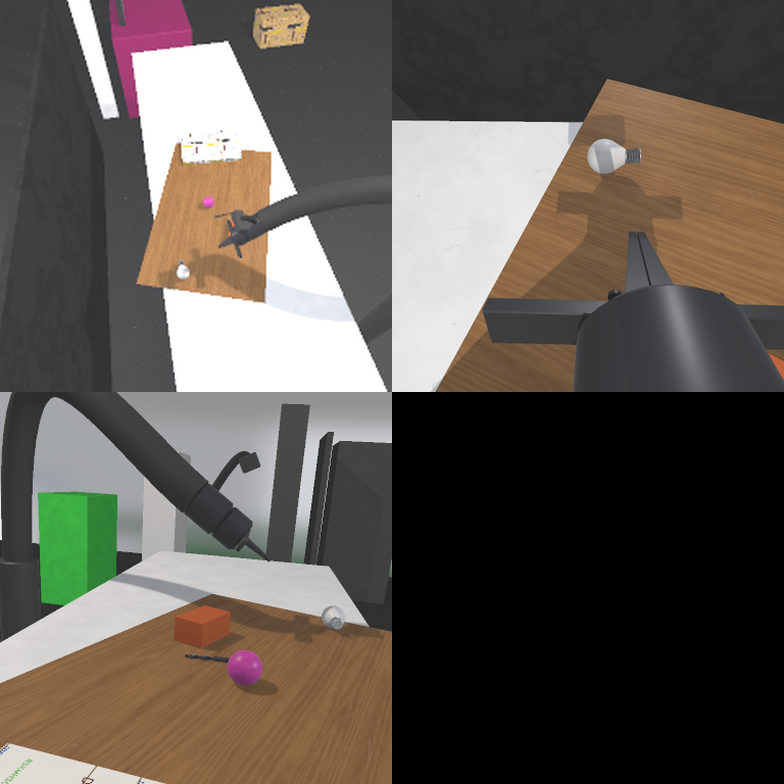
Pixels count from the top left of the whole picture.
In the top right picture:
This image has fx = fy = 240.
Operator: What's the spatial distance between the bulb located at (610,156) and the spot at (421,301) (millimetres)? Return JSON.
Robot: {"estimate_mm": 227}
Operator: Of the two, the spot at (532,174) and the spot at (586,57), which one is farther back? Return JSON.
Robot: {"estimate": "spot at (586,57)"}
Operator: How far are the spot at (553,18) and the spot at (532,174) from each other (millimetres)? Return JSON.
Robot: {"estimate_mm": 397}
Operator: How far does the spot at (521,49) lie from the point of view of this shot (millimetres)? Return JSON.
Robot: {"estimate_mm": 561}
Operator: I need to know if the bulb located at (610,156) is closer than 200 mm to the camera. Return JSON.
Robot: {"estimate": false}
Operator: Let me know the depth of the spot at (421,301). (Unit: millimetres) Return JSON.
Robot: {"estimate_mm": 232}
